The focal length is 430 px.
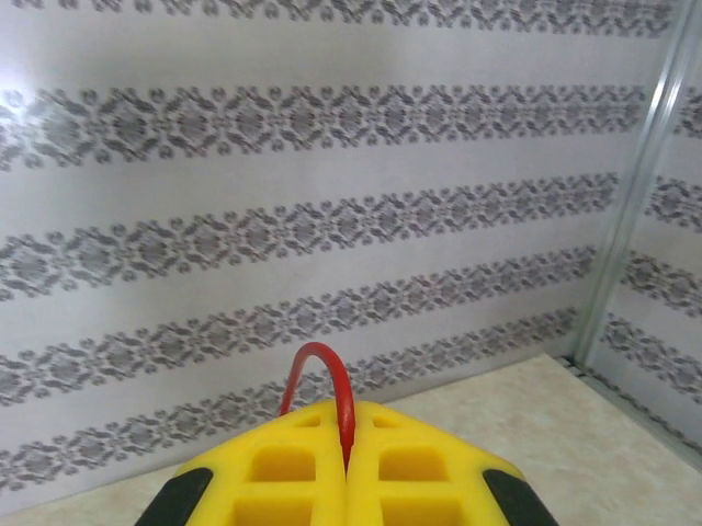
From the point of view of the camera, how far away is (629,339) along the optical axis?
79.5 centimetres

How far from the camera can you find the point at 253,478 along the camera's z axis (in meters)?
0.07

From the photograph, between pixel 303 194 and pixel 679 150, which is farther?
pixel 679 150

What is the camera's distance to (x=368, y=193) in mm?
564

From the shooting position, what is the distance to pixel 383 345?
0.69 metres

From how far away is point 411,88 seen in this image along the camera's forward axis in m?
0.53

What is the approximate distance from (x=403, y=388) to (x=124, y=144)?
563 mm

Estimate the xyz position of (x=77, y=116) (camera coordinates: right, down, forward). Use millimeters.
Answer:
(-252, -142, 404)

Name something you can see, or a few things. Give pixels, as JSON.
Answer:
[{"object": "red cable", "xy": [335, 378]}]

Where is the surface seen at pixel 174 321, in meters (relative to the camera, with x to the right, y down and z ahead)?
(-0.209, 0.068, 0.533)

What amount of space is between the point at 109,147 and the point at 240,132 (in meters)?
0.13

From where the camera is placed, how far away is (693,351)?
27.36 inches

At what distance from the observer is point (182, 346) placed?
55.2 cm

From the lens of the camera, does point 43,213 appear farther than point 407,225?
No

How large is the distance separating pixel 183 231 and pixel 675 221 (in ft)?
2.45

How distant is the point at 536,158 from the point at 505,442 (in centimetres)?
44.2

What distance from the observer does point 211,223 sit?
19.69 inches

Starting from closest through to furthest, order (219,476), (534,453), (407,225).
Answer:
(219,476)
(407,225)
(534,453)
